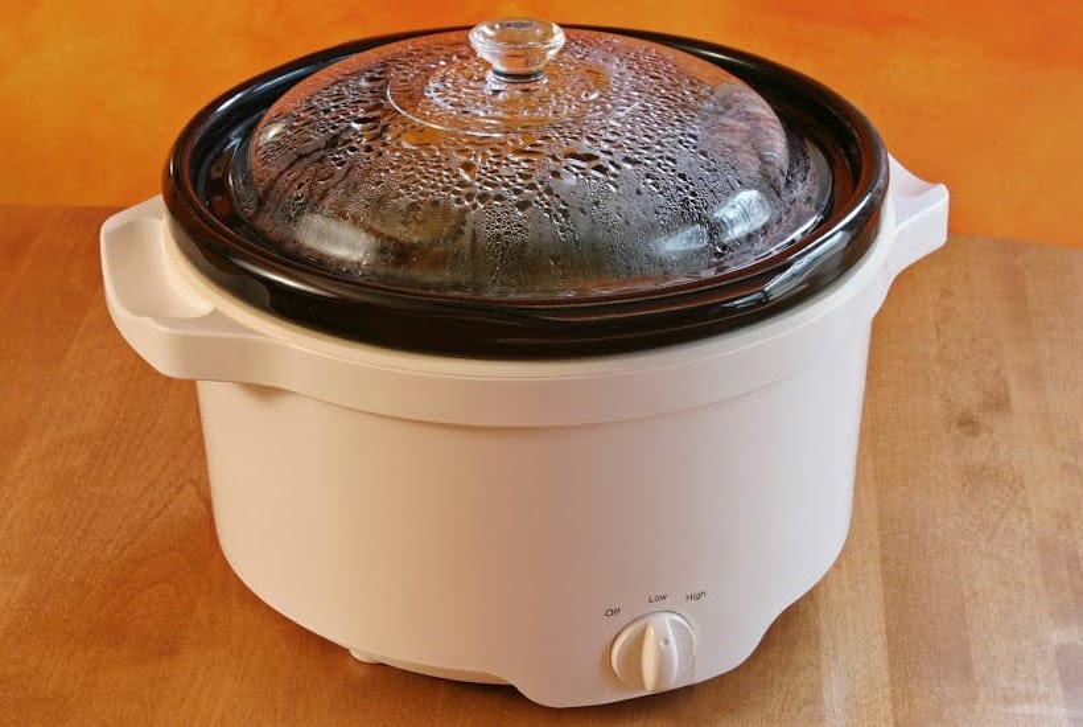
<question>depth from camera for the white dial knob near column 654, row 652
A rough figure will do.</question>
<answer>40 in</answer>
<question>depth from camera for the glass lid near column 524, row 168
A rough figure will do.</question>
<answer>40 in</answer>
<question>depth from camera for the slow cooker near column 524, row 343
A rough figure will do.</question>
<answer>37 in</answer>
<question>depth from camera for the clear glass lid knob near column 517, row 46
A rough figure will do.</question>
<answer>42 in</answer>
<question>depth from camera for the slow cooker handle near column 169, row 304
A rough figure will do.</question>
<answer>40 in</answer>
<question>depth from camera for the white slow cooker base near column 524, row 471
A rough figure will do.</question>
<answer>38 in</answer>
